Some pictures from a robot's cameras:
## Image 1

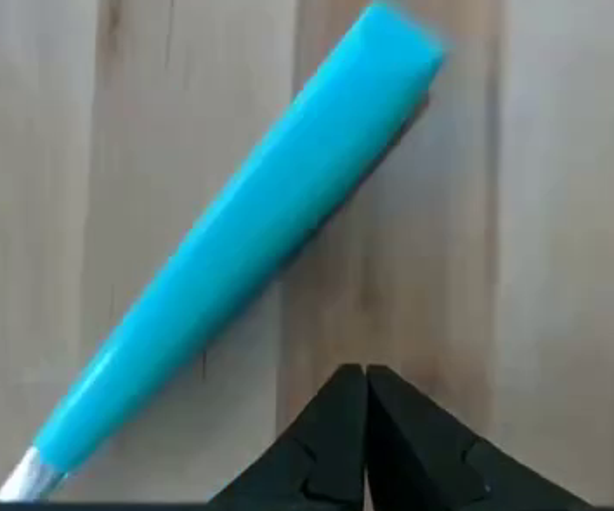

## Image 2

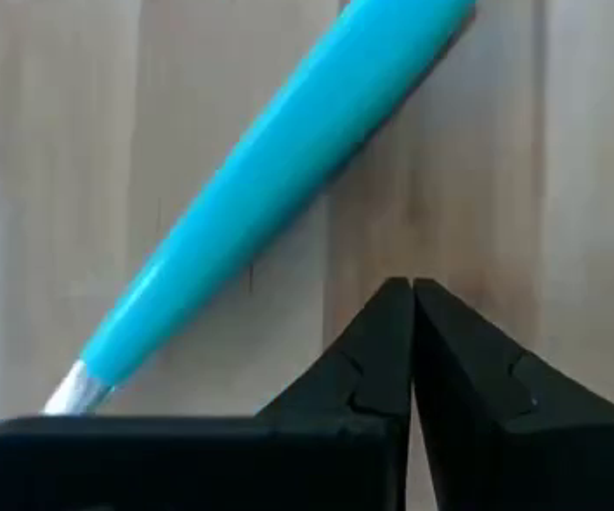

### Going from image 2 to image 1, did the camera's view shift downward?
no

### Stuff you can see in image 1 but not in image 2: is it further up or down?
up

